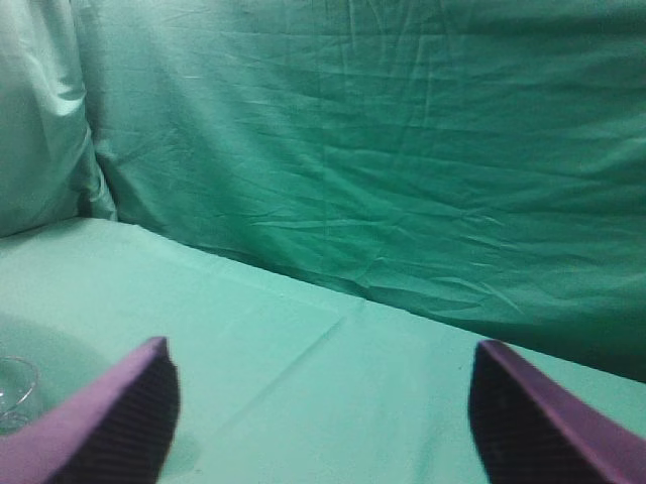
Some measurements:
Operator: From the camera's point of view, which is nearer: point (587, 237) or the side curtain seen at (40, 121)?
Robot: point (587, 237)
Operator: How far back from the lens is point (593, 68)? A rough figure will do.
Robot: 425 mm
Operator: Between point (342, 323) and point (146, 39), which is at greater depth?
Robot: point (146, 39)
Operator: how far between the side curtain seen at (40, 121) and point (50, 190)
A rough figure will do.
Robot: 121 mm
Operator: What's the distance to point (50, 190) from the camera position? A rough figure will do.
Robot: 815 mm
